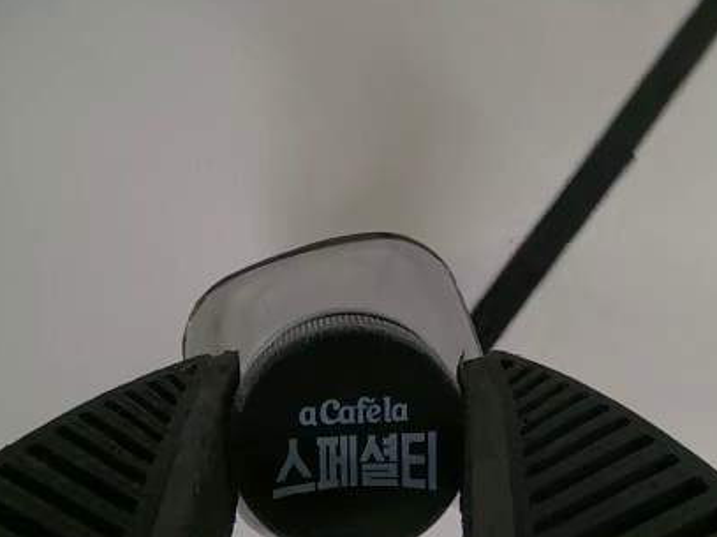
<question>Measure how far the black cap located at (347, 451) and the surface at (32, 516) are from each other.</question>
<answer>Roughly 4.4 centimetres.</answer>
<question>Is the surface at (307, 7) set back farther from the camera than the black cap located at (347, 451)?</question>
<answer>Yes.</answer>
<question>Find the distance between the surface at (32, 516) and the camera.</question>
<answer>Roughly 7.8 centimetres.</answer>
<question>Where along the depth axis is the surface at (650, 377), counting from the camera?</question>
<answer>Roughly 31.7 centimetres.</answer>
